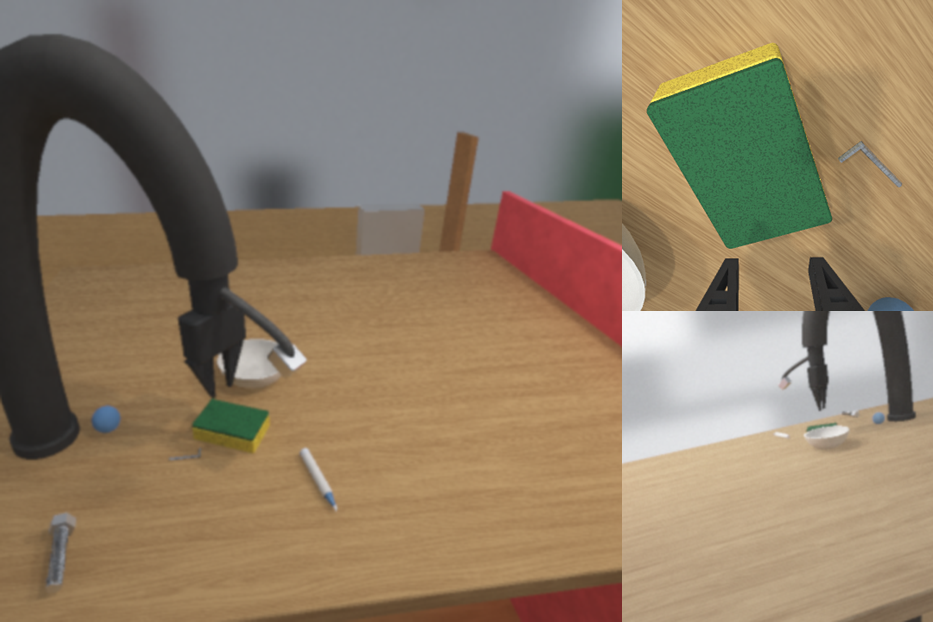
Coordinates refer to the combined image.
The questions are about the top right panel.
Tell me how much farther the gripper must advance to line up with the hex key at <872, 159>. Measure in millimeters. Measured along the approach axis, the fingertips are short of the hex key at <872, 159> by 78 millimeters.
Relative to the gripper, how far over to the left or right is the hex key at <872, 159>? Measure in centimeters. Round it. The left/right displacement of the hex key at <872, 159> relative to the tool tip is 6 centimeters to the right.
